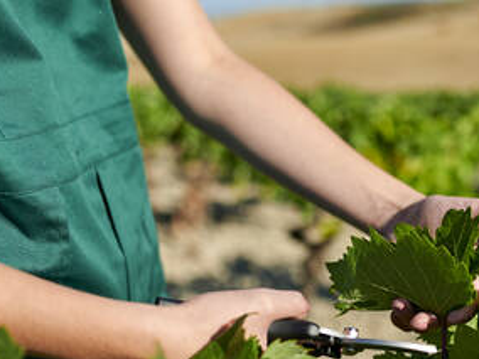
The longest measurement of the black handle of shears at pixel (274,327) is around 5 in.
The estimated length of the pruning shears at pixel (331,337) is 8 in.
